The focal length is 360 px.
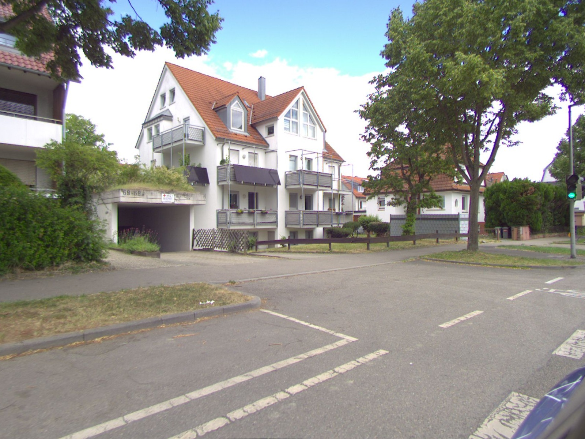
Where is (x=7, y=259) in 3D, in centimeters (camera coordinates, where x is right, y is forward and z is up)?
(-578, 696, -78)

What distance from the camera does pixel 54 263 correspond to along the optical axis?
7.56 metres

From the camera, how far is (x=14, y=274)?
6.95 m

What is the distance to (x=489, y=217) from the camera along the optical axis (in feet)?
106

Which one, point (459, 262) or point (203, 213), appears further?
point (203, 213)

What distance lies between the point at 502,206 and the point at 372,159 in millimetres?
16353

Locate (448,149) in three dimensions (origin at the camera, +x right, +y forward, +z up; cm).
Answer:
(729, 1760, 315)

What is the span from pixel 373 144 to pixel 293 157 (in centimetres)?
671

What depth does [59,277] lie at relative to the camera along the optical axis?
7.27 m

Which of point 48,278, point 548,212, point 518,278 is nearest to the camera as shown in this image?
point 48,278

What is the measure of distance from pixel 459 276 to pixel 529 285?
1535 mm

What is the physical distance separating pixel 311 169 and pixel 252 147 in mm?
4393

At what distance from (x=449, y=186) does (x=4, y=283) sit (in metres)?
34.6

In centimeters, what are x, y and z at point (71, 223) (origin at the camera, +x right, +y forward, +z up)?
(-496, 780, -8)

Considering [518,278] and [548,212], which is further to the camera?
[548,212]

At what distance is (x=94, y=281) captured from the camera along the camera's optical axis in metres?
7.13

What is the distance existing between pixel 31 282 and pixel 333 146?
2996 cm

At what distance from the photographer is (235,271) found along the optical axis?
9266mm

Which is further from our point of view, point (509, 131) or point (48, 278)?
point (509, 131)

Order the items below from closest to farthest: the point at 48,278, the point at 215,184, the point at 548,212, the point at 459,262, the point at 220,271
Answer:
the point at 48,278, the point at 220,271, the point at 459,262, the point at 215,184, the point at 548,212

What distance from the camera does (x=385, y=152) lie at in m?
22.2

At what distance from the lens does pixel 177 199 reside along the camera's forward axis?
15.9 m

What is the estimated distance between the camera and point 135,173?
16.4m
